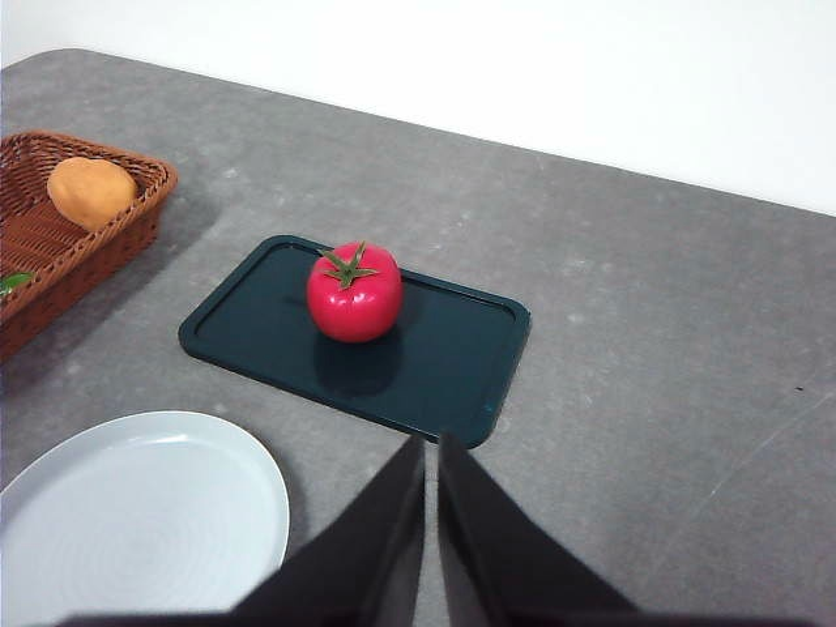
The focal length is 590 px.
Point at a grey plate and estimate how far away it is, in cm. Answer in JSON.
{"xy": [132, 516], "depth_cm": 37.7}
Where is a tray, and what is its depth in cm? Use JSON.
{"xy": [451, 359], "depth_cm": 48.5}
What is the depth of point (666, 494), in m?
0.412
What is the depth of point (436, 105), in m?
0.760
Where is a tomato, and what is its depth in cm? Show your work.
Pixel: (354, 291)
Opposite edges: (354, 243), (354, 342)
Span in the image = 342 - 243 = 99 px
Real span ≈ 8.3 cm
Depth = focal length × real span / span in the image = 590 × 8.3 / 99 = 49.5 cm
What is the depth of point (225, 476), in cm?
39.8
